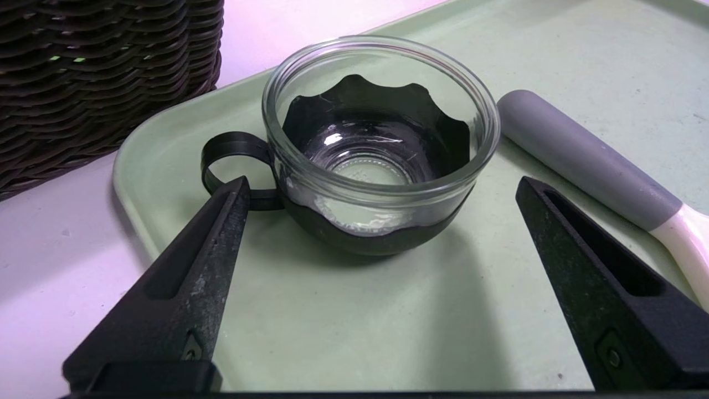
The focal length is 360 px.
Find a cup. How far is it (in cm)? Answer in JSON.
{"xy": [380, 110], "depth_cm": 15.2}
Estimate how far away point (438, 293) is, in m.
0.14
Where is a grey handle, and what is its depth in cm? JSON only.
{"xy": [545, 132], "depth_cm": 16.0}
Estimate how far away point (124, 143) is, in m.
0.15
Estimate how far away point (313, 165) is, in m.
0.10
